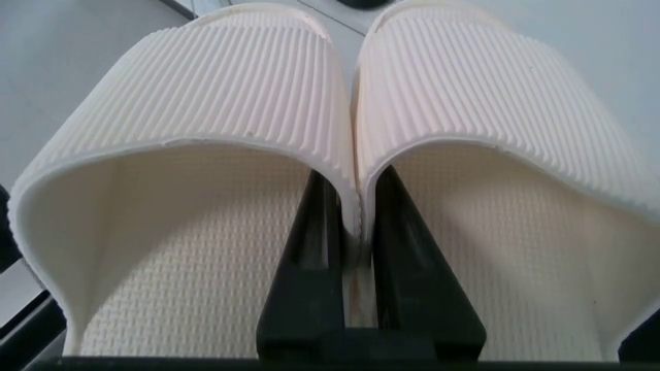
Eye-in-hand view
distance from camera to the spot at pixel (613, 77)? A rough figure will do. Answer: Around 28 cm.
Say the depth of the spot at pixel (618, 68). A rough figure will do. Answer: Around 28 cm.
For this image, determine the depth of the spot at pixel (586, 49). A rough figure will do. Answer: Around 29 cm.
